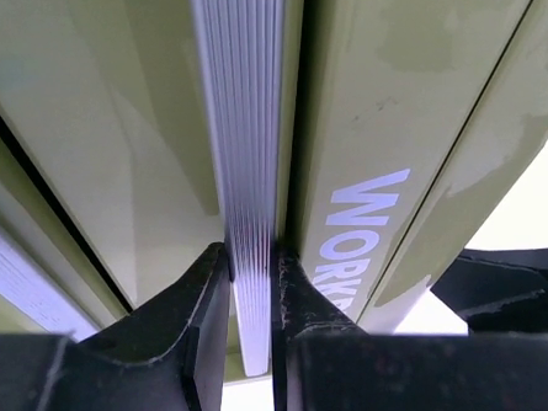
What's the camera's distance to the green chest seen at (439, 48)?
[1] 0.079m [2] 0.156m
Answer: [1] 0.079m
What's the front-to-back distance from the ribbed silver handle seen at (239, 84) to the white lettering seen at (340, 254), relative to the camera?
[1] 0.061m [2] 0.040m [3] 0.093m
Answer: [1] 0.061m
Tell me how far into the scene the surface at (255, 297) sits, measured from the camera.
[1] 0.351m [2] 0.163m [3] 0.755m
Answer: [2] 0.163m
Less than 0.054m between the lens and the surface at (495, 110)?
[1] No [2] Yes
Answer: [1] No
